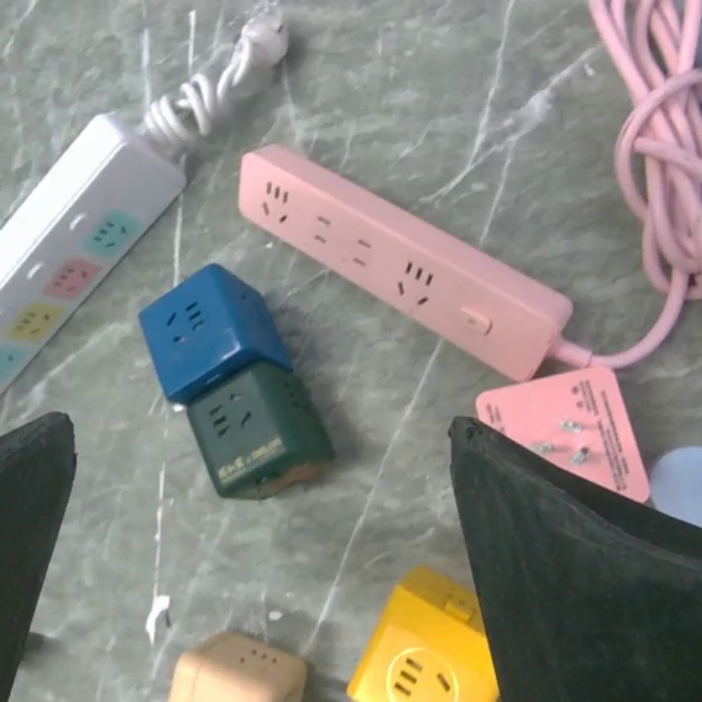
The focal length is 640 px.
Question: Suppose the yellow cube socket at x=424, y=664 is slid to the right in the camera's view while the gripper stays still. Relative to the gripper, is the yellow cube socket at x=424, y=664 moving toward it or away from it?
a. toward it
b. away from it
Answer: b.

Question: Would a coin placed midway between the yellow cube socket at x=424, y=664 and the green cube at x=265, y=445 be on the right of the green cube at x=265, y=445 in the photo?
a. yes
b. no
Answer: a.

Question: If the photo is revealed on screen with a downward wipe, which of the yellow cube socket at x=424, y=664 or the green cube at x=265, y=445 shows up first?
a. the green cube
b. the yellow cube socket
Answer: a.

